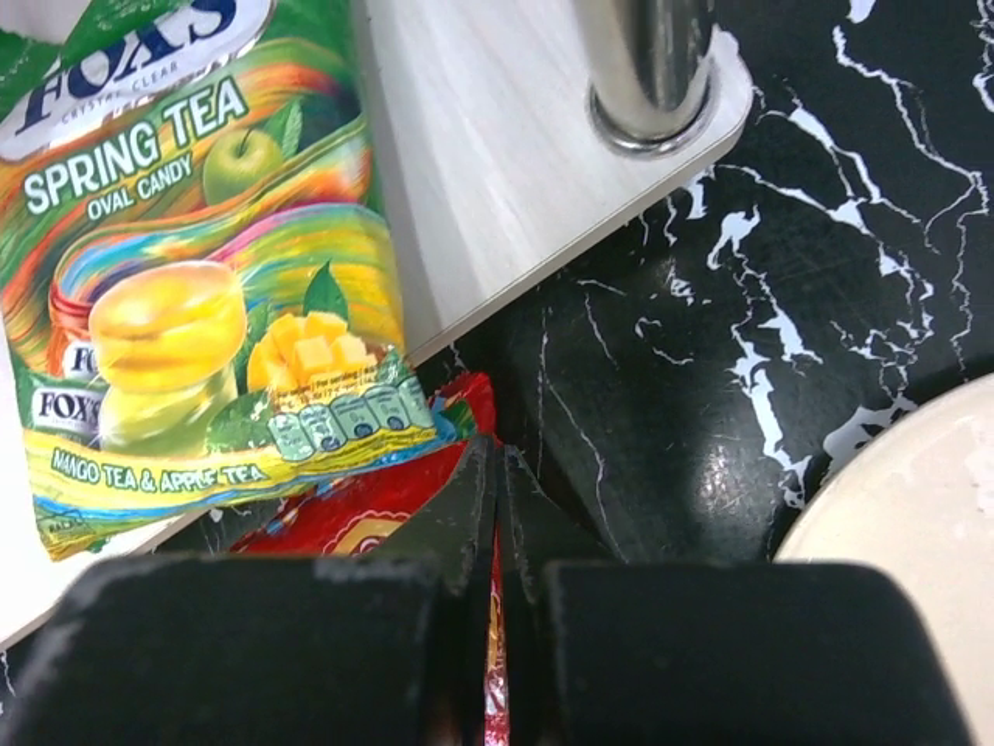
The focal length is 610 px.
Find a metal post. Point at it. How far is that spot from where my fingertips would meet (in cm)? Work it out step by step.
Where the fingertips would meet: at (495, 458), depth ≈ 14.9 cm
Metal post: at (646, 47), depth ≈ 10.9 cm
Forward = object depth − fingertip depth = 10.9 − 14.9 = -4.0 cm
Right of the fingertips ≈ 2.8 cm
Down from the fingertips ≈ -7.9 cm
Distance = √(forward² + right² + down²) = √((-4.0)² + 2.8² + (-7.9)²) = 9.3 cm
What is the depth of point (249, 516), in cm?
25.7
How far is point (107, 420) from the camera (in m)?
0.156
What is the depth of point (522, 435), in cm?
22.4
